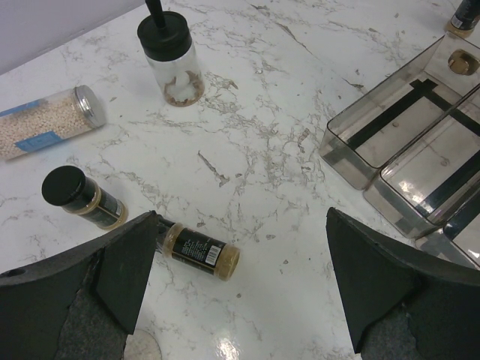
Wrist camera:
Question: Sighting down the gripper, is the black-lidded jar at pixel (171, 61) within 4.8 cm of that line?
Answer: no

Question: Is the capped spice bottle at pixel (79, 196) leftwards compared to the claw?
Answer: yes

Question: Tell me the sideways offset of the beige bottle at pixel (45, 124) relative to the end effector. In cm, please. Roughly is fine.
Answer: left: 26 cm

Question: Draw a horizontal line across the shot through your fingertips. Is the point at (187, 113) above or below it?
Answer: above

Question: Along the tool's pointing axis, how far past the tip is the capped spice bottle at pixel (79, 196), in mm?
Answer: 85 mm

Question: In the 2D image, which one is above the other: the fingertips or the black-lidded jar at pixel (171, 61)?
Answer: the black-lidded jar at pixel (171, 61)

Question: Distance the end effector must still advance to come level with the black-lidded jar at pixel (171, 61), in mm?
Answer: 266 mm

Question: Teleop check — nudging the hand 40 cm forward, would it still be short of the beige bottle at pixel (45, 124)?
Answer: no

